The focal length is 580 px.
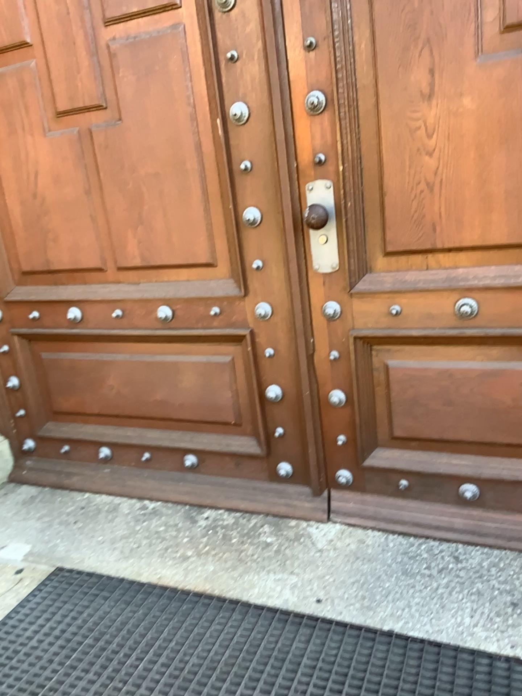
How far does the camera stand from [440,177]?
159cm

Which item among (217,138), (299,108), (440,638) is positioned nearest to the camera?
(440,638)

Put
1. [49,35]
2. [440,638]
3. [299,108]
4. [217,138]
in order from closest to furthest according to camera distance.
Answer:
[440,638] < [299,108] < [217,138] < [49,35]

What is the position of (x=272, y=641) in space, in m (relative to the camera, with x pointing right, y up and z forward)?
(0.03, -0.80, 1.54)

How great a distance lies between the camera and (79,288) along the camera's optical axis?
2193mm

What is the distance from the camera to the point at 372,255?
1733mm

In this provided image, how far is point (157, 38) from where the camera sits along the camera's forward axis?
1.78 metres

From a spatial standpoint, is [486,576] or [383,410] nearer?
[486,576]

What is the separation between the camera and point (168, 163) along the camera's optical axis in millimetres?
1891

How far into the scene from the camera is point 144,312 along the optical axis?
210 centimetres

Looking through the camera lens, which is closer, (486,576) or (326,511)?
(486,576)

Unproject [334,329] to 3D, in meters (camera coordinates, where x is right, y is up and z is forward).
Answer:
(0.23, 0.04, 1.82)

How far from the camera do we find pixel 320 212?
1.74 metres

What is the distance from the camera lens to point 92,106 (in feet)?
6.32

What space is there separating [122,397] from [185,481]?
1.33ft

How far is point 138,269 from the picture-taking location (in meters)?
2.07

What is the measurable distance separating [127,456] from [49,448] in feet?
1.34

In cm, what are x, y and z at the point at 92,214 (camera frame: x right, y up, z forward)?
(-59, 45, 206)

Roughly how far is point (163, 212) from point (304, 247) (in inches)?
20.2

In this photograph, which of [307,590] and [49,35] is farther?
[49,35]

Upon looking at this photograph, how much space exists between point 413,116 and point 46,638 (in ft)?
5.80

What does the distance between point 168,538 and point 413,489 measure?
0.85m

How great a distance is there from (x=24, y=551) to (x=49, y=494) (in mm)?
367
